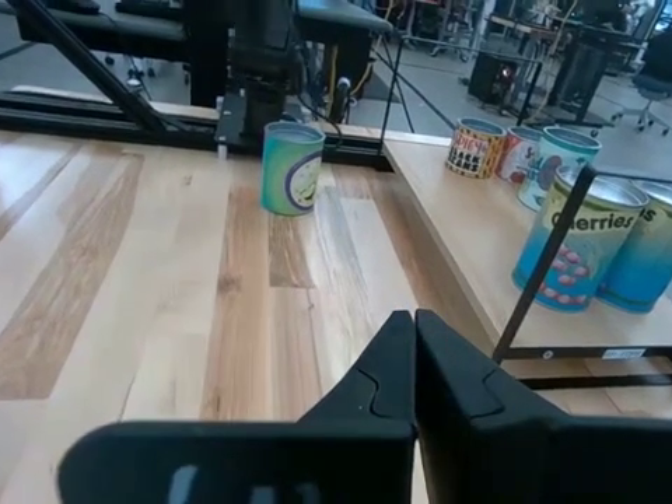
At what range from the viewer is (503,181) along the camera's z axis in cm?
57.9

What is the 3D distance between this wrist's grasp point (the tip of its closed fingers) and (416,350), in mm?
27

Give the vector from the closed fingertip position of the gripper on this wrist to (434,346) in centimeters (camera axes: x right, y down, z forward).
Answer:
(0.0, -0.2, -2.7)

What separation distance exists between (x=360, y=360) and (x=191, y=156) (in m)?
0.583

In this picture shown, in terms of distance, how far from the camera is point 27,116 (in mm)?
597

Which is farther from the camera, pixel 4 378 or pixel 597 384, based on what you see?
pixel 597 384

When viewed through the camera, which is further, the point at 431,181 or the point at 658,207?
the point at 431,181

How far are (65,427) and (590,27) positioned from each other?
4.756 meters

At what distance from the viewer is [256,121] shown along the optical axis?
2.011 ft

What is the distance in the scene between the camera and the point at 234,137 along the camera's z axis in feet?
2.030

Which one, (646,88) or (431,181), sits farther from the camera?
(646,88)

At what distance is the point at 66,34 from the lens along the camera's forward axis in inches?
21.84

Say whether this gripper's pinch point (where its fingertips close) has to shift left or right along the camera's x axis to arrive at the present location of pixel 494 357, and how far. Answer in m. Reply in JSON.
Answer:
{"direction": "right", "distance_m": 0.098}

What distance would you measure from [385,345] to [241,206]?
451 millimetres

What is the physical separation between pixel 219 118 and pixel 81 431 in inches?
19.18

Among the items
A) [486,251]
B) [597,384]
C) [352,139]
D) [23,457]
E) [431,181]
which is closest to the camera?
[23,457]

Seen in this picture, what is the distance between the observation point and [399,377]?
0.069 metres

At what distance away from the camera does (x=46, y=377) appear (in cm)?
29.4

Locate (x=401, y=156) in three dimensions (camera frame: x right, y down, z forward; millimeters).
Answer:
(89, -129, 601)

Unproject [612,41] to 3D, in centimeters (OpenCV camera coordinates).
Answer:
(250.4, -191.0, 387.8)

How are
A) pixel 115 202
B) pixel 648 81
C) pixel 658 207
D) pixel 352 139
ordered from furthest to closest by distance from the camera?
pixel 648 81, pixel 352 139, pixel 115 202, pixel 658 207

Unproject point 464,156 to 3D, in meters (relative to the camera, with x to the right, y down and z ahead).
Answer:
(0.166, -0.123, 0.569)

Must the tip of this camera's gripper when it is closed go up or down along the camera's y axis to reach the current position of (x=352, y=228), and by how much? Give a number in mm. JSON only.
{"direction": "up", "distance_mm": 45}

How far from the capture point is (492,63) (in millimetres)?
4331

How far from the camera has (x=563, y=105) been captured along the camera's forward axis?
4.271 metres

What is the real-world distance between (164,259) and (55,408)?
0.162 meters

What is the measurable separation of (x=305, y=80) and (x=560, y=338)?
455 mm
